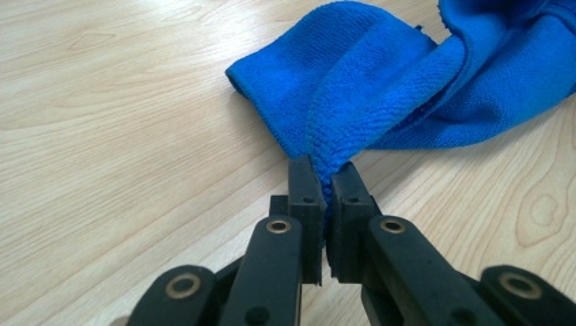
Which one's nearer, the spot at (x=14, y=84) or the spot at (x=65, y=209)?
The nearer one is the spot at (x=65, y=209).
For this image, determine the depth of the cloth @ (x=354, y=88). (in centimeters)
It's 12.8 cm away.
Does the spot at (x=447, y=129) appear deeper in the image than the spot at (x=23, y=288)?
Yes.
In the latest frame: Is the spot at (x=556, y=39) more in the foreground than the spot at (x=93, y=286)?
No.
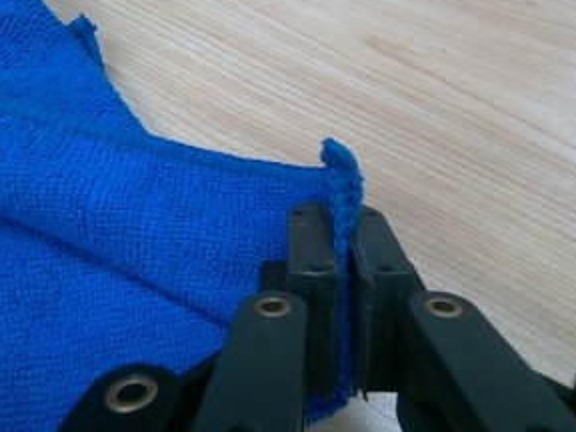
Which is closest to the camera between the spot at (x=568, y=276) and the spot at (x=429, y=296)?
It's the spot at (x=429, y=296).
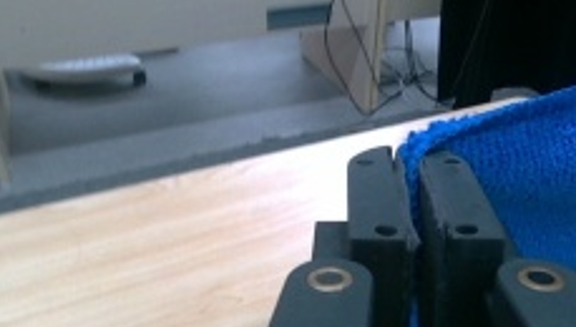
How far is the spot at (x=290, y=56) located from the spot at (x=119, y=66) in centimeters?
They're about 68.6 cm apart.
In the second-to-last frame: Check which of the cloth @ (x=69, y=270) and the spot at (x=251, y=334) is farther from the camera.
The cloth @ (x=69, y=270) is further.
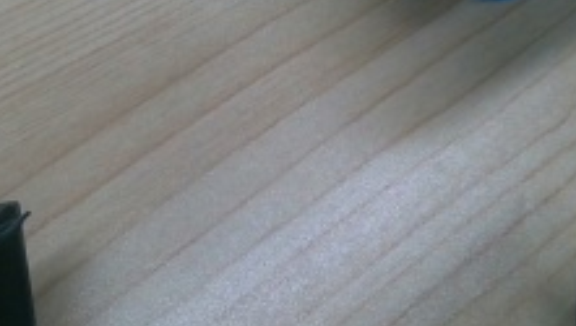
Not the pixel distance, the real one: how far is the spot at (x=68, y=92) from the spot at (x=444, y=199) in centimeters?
Close to 7.9 cm.
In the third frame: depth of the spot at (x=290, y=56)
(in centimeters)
About 229.1 cm from the camera.
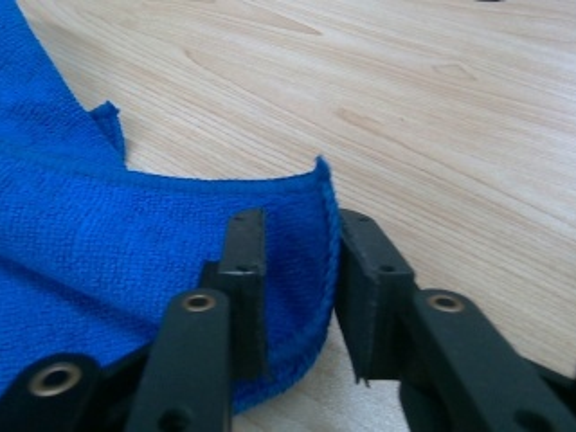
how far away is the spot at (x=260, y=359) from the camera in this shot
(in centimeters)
7.3 cm.
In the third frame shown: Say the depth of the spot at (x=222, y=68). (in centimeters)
Depth: 218.2 cm.
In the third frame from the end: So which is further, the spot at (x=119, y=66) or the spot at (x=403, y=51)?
The spot at (x=403, y=51) is more distant.
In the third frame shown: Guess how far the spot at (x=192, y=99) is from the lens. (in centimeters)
It's about 196.5 cm away.
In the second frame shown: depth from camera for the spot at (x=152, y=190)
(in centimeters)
Estimated at 10.8 cm.
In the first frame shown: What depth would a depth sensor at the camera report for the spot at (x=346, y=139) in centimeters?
I'd say 10.2 cm.
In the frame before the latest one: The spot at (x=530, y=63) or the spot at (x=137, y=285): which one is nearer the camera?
the spot at (x=137, y=285)
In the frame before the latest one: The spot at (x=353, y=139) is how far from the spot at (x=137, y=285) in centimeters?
Somewhere around 5.0 cm.
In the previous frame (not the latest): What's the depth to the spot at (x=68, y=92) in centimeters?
That's 11.6 cm.
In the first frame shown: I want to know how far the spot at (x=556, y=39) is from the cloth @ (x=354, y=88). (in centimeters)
The distance is about 15.8 cm.
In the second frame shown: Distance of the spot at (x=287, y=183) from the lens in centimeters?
Somewhere near 11.4 cm.
